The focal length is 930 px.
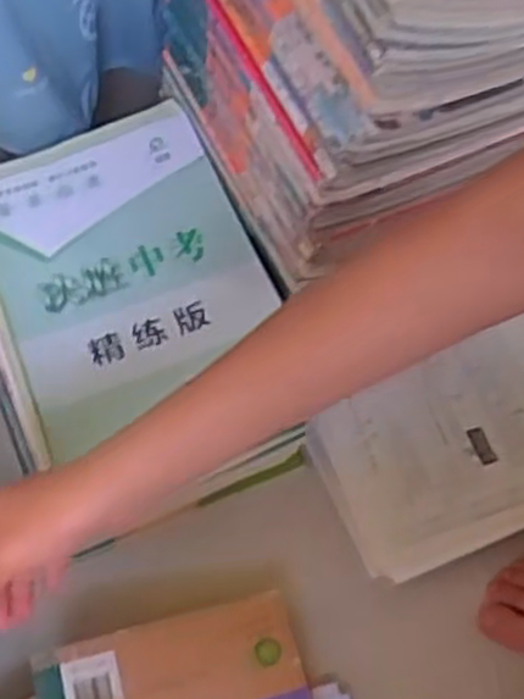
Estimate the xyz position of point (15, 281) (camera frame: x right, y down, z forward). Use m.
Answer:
(-0.191, -0.053, 0.720)

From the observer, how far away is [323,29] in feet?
1.838

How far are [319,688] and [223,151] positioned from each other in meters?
0.419

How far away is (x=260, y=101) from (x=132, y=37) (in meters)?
0.241

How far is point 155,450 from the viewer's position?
0.457 metres

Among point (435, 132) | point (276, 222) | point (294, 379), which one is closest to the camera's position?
point (294, 379)

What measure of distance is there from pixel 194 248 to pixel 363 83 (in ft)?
0.810

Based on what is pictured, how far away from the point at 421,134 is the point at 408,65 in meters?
0.082

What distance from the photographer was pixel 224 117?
72.4 centimetres

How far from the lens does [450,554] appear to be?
740mm

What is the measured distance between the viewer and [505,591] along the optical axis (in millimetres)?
742

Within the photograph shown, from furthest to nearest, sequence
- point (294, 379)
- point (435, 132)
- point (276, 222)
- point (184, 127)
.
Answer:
1. point (184, 127)
2. point (276, 222)
3. point (435, 132)
4. point (294, 379)

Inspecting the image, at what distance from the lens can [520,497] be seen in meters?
0.758

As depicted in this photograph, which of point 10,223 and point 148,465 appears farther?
point 10,223

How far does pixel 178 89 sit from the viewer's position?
2.557ft

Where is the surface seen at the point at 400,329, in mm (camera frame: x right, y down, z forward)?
(62, -9, 419)

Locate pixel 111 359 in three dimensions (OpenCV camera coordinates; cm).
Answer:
(-11.2, 0.7, 69.7)

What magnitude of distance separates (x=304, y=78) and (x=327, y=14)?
0.057m

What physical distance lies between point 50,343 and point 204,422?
0.281 meters

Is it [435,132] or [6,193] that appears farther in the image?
[6,193]

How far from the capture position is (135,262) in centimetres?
73.5

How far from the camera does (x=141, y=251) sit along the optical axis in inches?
29.03

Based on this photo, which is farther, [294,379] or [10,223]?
[10,223]
